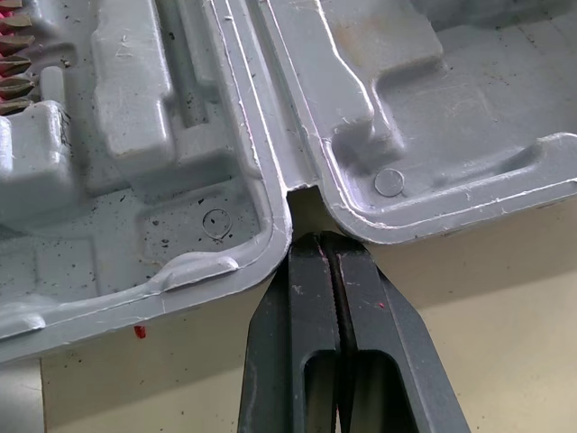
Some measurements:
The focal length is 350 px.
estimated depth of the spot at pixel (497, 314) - 9.9 centimeters
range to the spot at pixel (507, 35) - 11.1 centimeters
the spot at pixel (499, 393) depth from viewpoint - 9.4 centimeters
